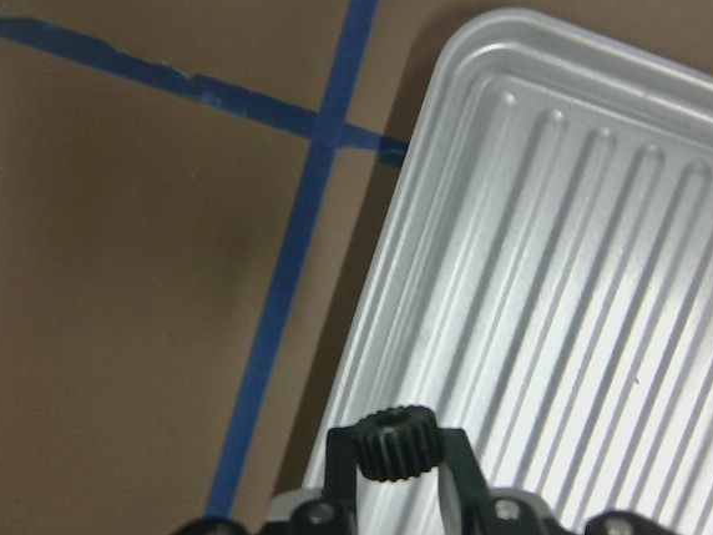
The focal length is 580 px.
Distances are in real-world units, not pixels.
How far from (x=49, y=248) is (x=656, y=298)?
0.766 feet

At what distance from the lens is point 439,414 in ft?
0.753

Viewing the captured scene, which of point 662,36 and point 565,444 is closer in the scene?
point 662,36

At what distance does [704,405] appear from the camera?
0.771 feet

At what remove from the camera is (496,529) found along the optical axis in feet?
0.347

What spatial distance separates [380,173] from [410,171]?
0.016 meters

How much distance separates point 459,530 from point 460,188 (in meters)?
0.135

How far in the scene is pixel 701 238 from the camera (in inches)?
8.88

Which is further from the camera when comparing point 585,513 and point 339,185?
point 585,513

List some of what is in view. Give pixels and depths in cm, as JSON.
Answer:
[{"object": "ribbed metal tray", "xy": [601, 282], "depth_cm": 22.6}]

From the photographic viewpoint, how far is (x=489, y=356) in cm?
22.8

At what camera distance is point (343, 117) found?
0.700ft

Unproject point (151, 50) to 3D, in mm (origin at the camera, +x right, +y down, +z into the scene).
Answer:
(-74, -78, 207)

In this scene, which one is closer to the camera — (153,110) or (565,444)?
(153,110)

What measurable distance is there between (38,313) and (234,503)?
106 millimetres

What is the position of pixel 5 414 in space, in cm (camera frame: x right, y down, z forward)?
(-13.6, 5.7, 22.4)

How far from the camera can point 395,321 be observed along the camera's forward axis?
224mm

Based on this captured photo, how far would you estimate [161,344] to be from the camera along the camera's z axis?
223 mm
